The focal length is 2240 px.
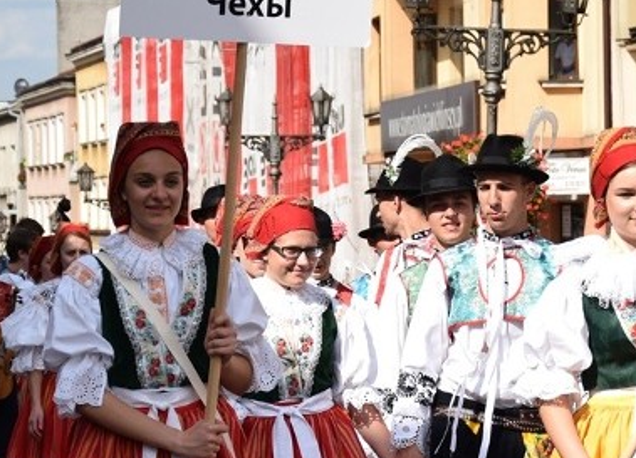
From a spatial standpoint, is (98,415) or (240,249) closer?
(98,415)

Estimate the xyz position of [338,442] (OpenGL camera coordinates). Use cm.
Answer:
(8, -82, -862)

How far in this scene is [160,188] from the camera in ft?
22.1

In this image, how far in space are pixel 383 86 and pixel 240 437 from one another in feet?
124

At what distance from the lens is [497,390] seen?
25.5 feet

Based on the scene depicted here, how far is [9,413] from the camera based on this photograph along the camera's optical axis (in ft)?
48.0

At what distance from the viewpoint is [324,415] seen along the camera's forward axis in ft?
28.4

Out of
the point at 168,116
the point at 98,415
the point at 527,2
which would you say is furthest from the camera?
the point at 168,116

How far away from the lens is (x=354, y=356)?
867 cm

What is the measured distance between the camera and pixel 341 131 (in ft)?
140

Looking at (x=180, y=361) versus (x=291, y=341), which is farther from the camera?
(x=291, y=341)

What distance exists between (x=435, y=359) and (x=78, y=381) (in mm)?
1966

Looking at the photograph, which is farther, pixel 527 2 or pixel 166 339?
pixel 527 2

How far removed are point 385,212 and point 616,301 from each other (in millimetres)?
4764

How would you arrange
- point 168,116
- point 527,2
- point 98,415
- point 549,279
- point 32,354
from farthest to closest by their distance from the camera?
point 168,116 > point 527,2 > point 32,354 > point 549,279 > point 98,415

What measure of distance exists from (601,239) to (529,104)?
29144 mm

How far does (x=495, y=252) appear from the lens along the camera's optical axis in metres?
8.05

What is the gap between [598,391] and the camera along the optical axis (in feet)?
22.0

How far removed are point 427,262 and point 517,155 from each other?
3.86 ft

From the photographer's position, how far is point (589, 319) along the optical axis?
670cm

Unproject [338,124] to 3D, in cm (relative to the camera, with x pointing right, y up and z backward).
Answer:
(39, 198, -4290)

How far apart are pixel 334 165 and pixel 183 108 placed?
1453cm

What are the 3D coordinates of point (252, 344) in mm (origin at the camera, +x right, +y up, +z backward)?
(-202, -358, -6943)
